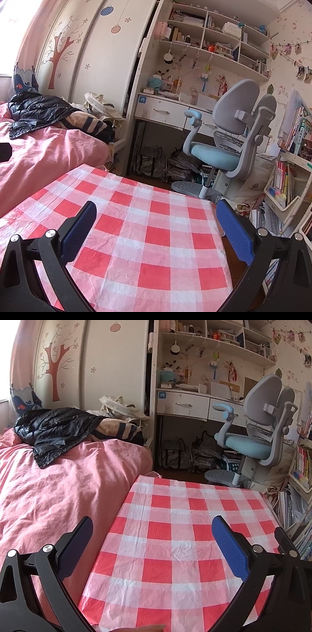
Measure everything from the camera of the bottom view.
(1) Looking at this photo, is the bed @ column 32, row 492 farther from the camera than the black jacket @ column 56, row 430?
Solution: No.
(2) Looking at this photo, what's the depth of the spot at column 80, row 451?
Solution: 52.5 cm.
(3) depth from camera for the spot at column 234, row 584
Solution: 20.5 cm.
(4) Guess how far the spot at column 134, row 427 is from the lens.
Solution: 73.1 cm.
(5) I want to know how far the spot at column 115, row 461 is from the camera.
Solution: 53.3 cm.
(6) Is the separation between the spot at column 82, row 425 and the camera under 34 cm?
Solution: No.
